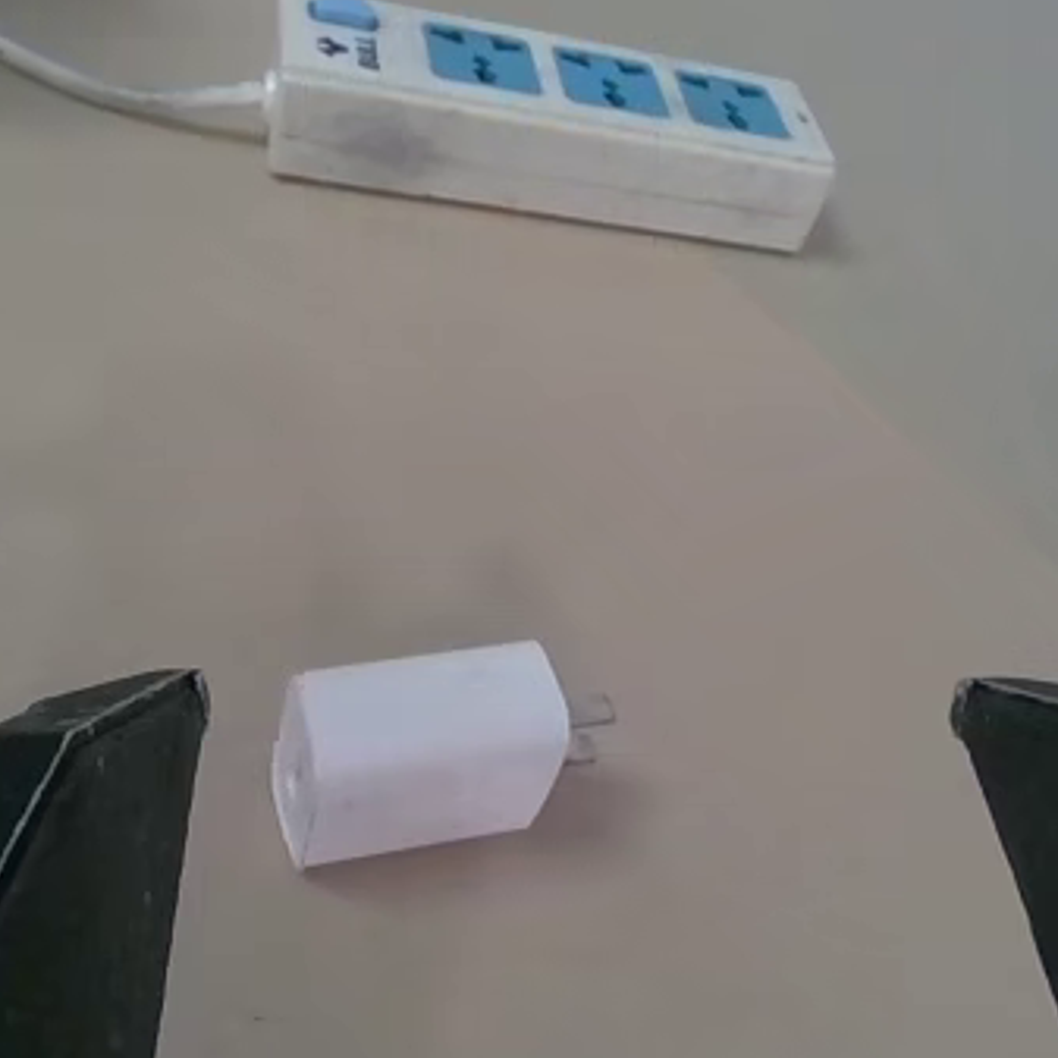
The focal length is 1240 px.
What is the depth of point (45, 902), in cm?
6.8
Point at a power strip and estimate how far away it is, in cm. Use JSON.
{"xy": [390, 95], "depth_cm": 34.2}
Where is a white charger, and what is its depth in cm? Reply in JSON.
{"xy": [425, 748], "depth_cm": 20.3}
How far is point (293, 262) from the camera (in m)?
0.342
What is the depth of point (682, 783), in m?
0.252
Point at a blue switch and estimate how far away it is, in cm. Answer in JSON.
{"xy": [350, 10], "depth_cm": 35.5}
